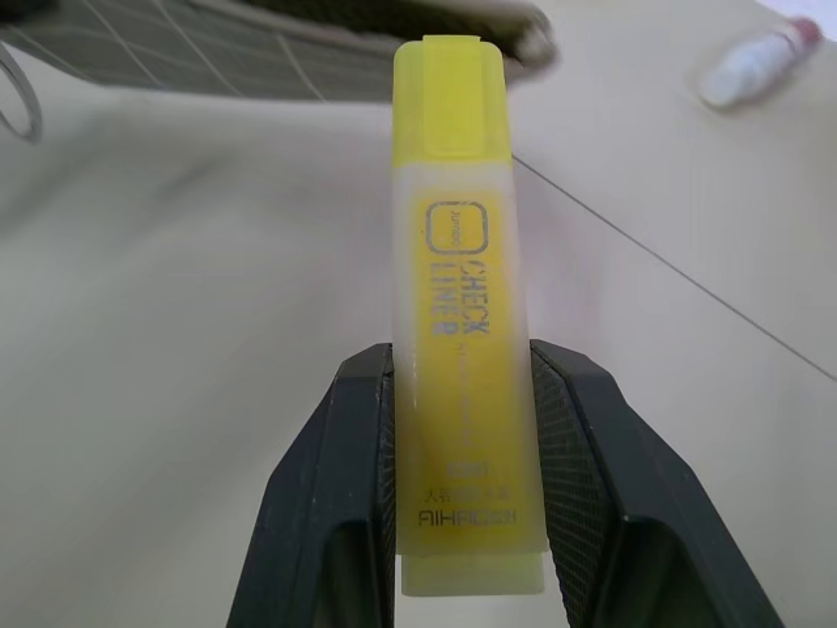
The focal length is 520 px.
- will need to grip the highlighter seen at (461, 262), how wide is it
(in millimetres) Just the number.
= 22
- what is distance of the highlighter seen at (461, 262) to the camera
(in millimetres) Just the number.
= 93
